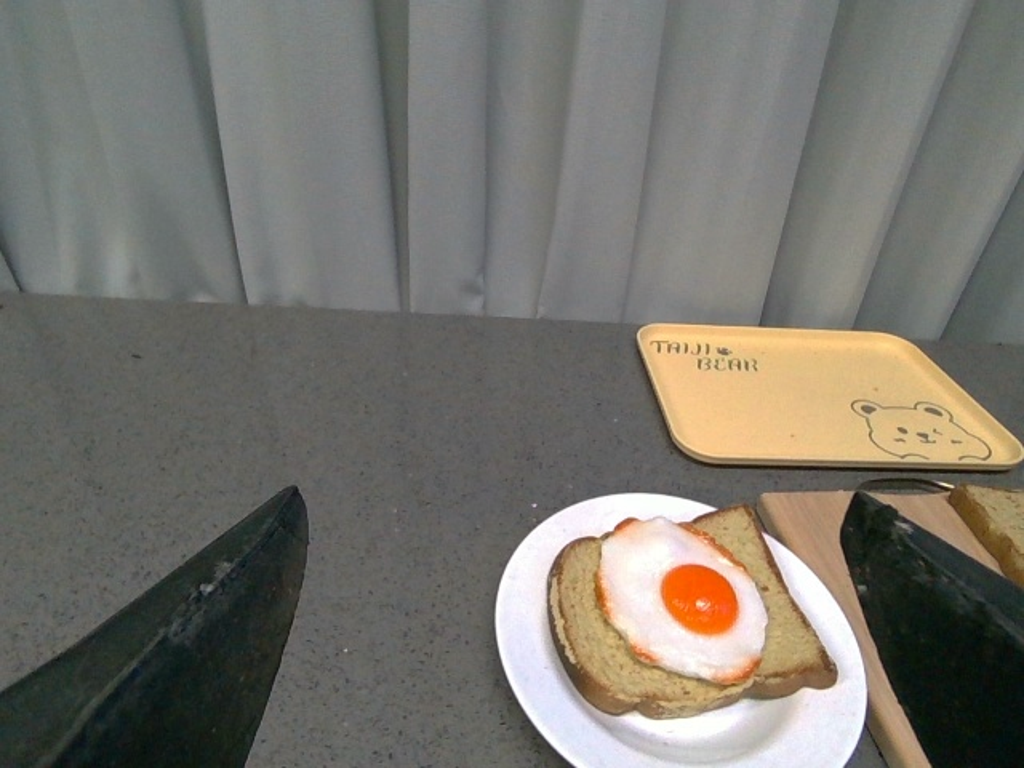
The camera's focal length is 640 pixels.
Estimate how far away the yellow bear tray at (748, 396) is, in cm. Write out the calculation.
True size ≈ 32.0 cm
Opposite edges: (656, 392), (980, 405)
Size in pixels = √((980 - 656)² + (405 - 392)²) = 324 px
Distance from the camera = focal length · true size / size in pixels = 640 · 32.0 / 324 = 63.2 cm
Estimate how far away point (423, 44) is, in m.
0.560
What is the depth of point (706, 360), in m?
0.670
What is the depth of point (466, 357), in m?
0.659
